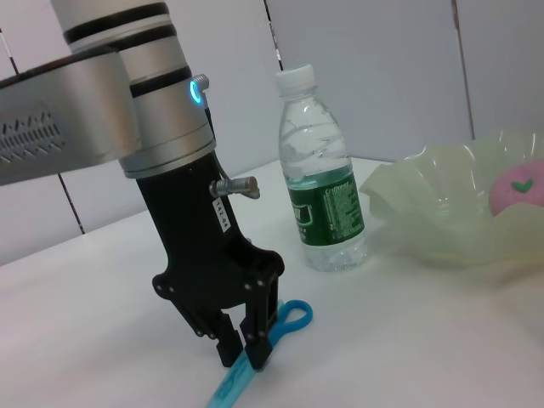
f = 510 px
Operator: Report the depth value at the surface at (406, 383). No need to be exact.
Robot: 30 cm
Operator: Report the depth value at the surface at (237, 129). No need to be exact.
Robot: 88 cm
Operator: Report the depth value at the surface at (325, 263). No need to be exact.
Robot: 45 cm
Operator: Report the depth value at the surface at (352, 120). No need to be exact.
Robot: 77 cm
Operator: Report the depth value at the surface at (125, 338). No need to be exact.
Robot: 44 cm
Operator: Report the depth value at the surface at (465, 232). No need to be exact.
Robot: 36 cm
